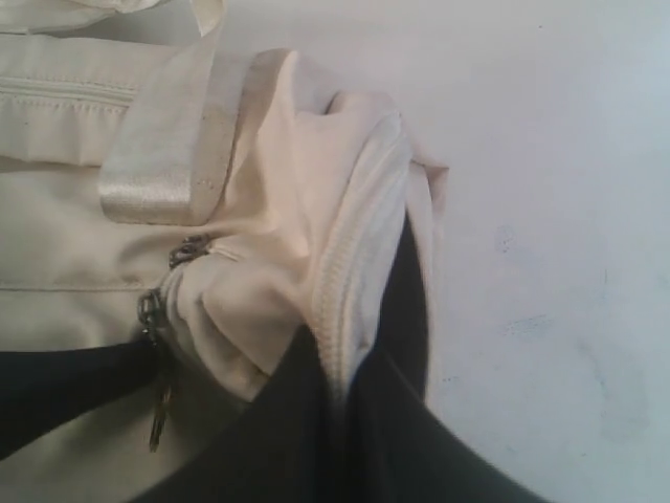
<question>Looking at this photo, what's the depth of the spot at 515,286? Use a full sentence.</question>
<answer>Along the camera's viewing axis, the spot at 515,286 is 0.310 m out.</answer>
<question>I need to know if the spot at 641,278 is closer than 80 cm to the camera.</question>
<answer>Yes</answer>
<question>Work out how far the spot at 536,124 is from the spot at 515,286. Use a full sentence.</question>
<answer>The distance of the spot at 536,124 from the spot at 515,286 is about 0.102 m.</answer>
